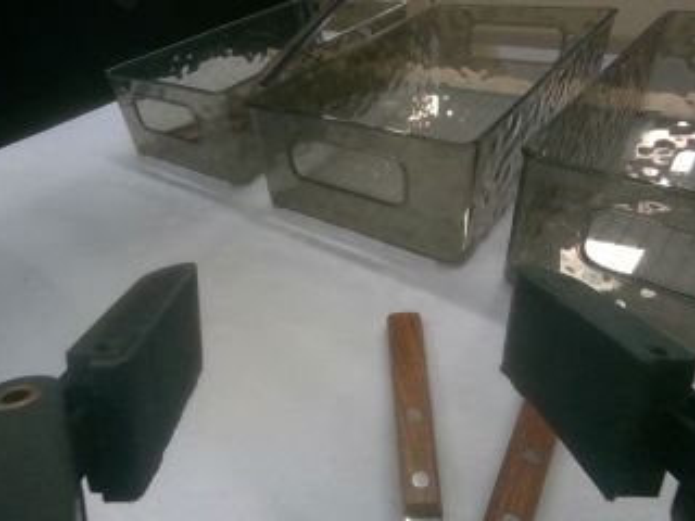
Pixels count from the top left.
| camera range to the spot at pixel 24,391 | 6.0 cm |
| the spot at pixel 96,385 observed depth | 6.0 cm |
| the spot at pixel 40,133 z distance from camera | 50.0 cm |
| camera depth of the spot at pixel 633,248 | 27.4 cm |
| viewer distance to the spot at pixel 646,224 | 28.7 cm |
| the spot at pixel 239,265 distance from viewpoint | 29.3 cm |
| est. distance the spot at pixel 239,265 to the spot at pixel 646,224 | 24.2 cm |
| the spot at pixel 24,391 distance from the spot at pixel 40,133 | 55.7 cm |
